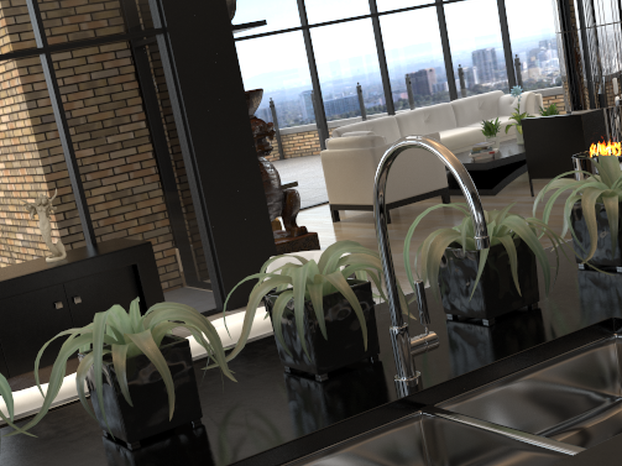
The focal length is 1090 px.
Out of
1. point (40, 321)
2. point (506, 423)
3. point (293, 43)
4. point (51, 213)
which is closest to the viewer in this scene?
point (506, 423)

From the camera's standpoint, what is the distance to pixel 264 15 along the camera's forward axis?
41.6ft

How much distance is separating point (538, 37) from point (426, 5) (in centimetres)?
190

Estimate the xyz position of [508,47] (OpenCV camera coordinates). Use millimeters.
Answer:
(2566, -2382, 14441)

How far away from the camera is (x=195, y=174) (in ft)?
25.9

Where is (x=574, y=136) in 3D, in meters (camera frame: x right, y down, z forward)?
(2.37, -0.86, 9.91)

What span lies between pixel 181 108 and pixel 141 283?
1504mm

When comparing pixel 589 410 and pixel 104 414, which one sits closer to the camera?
pixel 104 414

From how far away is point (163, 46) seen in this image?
779 centimetres

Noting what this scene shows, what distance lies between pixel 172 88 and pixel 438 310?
578 cm

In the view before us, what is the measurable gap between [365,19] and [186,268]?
6.31 metres

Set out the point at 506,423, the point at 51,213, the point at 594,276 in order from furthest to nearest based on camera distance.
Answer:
the point at 51,213 → the point at 594,276 → the point at 506,423

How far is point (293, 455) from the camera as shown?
167 centimetres

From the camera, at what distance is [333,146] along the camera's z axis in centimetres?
1121

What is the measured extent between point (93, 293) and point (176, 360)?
516cm

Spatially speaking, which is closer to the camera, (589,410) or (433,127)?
(589,410)

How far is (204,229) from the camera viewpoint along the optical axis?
7.97 m

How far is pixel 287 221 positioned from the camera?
8.98 meters

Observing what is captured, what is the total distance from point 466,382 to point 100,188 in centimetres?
603

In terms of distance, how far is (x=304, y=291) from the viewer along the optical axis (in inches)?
74.6

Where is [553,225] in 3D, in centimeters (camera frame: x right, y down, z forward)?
(197, -6, 889)

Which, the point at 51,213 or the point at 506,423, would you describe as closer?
the point at 506,423

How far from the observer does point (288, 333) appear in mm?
2026
